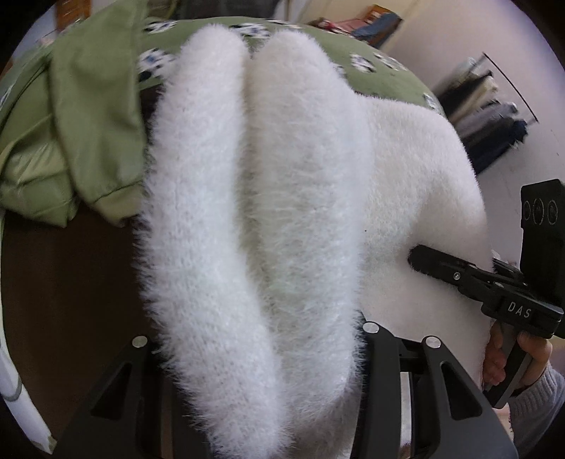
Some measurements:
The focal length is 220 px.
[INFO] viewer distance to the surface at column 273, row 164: 0.06 m
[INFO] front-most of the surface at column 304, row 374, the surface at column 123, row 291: the surface at column 304, row 374
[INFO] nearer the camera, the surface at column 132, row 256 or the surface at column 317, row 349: the surface at column 317, row 349
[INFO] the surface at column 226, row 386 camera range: 0.05 m
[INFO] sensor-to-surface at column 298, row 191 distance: 0.06 m
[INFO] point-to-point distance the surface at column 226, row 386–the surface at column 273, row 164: 0.07 m
